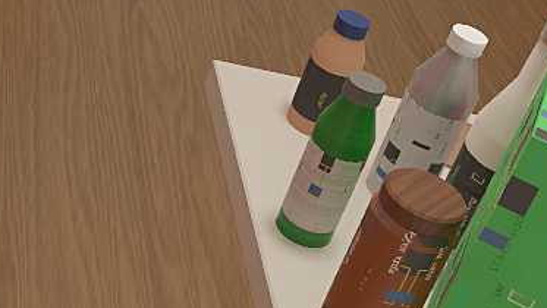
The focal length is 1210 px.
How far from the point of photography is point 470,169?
0.899 metres

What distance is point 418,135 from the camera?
3.238ft

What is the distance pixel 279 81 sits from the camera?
1.143 metres

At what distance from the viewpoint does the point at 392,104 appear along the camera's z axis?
3.872ft

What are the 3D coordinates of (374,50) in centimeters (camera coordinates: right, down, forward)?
(24.5, -25.0, 293.0)

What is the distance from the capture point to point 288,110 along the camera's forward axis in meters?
1.093

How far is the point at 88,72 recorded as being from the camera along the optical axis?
2.403 m

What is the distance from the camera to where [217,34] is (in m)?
2.724

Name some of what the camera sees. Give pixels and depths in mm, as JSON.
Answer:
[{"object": "jar", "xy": [386, 276], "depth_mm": 765}, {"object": "box", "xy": [522, 248], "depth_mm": 726}, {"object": "bottle", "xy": [332, 163], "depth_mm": 894}]

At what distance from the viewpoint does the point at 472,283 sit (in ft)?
2.452

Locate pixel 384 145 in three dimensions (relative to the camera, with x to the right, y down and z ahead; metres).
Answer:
(0.094, -0.007, 1.016)

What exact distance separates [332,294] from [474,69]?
0.263m
